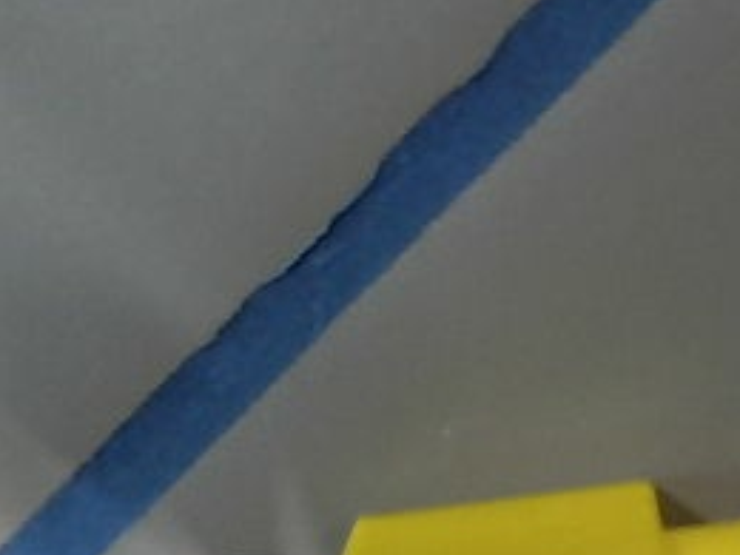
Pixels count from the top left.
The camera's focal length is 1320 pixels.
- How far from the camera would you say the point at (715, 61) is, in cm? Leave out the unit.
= 15.4
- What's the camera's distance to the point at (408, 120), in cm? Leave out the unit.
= 16.2
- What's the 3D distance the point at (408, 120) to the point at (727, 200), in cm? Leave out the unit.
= 4.0
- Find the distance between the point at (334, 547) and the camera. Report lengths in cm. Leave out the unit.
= 17.4
